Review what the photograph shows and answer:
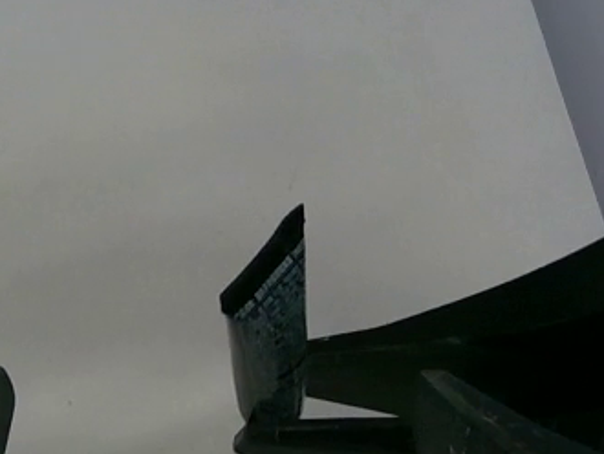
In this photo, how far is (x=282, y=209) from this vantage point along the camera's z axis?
1.601ft

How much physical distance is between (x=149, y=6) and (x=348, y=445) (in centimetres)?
36.5

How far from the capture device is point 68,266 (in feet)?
1.253

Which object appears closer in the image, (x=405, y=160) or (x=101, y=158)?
(x=101, y=158)

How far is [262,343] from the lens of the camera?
158 millimetres

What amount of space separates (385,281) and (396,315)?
27mm

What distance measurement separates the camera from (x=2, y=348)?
13.67 inches

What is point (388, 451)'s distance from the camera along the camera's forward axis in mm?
179

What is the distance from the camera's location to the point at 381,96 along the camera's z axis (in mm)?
583

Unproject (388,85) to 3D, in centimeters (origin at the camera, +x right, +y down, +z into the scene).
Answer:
(6.8, -11.2, 59.3)

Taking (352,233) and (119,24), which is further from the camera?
(352,233)

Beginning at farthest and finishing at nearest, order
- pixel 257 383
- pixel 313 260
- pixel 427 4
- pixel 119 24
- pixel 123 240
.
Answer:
pixel 427 4 → pixel 313 260 → pixel 119 24 → pixel 123 240 → pixel 257 383

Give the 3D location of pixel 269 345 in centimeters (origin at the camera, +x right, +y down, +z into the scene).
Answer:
(-0.7, 2.7, 16.1)

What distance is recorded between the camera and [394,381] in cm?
20.0

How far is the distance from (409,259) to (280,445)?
1.231 feet

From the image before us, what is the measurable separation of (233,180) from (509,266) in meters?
0.279

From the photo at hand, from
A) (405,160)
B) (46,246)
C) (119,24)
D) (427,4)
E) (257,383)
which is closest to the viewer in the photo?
(257,383)

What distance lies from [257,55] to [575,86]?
0.440 m

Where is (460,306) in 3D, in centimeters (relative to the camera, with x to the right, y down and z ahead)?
(4.2, 2.1, 19.3)

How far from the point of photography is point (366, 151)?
0.555 metres

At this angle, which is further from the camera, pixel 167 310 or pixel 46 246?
pixel 167 310

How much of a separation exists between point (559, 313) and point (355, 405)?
0.215 ft

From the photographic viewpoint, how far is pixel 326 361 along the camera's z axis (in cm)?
19.7
